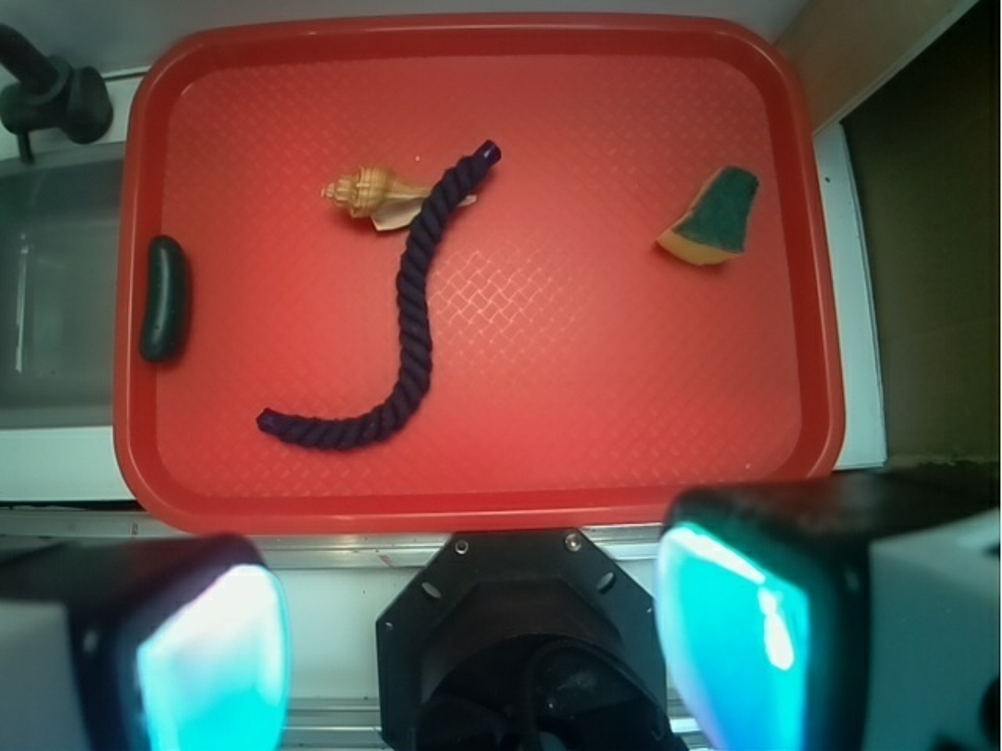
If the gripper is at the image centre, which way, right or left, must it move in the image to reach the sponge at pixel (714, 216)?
right

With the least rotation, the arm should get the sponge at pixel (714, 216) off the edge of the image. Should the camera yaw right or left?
left

